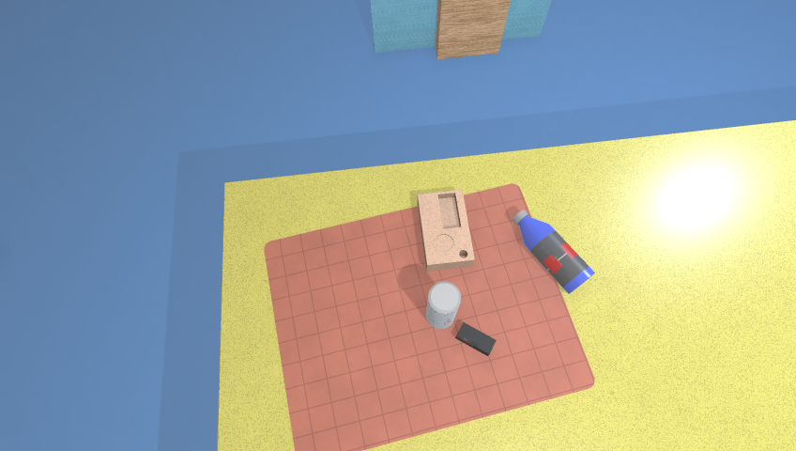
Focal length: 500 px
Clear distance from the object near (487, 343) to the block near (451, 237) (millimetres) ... 109
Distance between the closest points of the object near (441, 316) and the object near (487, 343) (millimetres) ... 17
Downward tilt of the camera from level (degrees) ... 67
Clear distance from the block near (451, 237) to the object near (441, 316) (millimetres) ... 60
